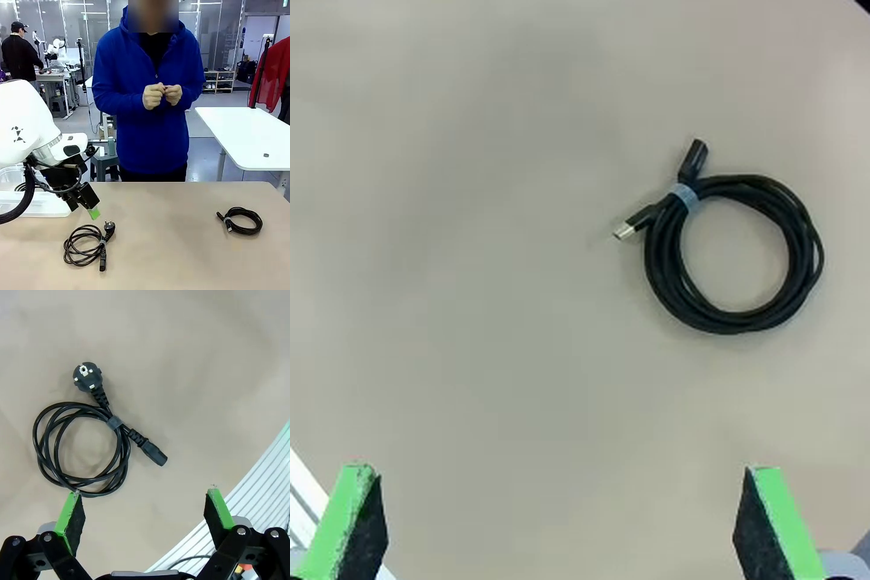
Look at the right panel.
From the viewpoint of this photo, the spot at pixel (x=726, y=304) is 0.45 m away.
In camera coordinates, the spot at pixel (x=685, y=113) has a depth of 0.48 m.
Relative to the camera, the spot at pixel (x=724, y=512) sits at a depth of 0.42 m.
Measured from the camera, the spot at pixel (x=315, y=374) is 0.42 m away.
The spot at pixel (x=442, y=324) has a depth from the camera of 0.44 m.
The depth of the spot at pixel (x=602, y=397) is 0.43 m.
